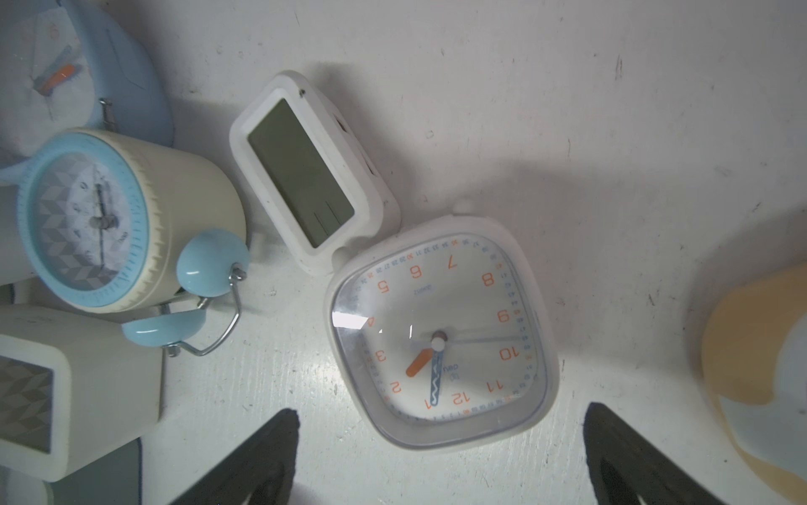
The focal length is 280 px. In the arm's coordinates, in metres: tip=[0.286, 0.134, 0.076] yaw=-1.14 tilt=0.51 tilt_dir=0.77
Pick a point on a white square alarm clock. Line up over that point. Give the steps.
White square alarm clock: at (440, 337)
Where the gripper would land: (428, 381)
Error right in the image ≈ 0.005 m
Error up in the image ≈ 0.019 m
Image right, in the arm's axes = (cos(yaw), sin(yaw)) = (cos(-1.14), sin(-1.14)) = (0.418, -0.909)
Image up, in the arm's axes = (-sin(yaw), cos(yaw)) = (0.909, 0.418)
Move = error right × image right + error up × image up = 0.005 × (0.418, -0.909) + 0.019 × (0.909, 0.418) = (0.019, 0.003) m
New position = tip + move = (0.286, 0.134) + (0.019, 0.003) = (0.305, 0.137) m
Distance to move = √(0.019² + 0.003²) = 0.019 m
Lined up before moving (within 0.02 m)? 0.019 < 0.02, so yes
